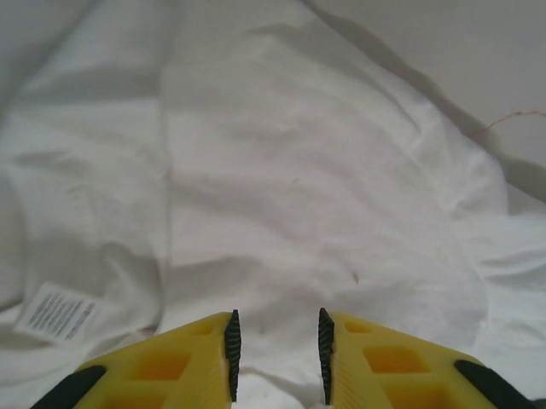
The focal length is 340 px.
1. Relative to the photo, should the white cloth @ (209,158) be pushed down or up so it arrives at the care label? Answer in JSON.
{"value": "down"}
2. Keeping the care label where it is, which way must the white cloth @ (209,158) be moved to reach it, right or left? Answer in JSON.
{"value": "left"}
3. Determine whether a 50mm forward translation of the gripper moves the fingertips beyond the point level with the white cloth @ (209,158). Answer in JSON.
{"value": false}
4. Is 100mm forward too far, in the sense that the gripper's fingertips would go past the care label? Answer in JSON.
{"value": true}
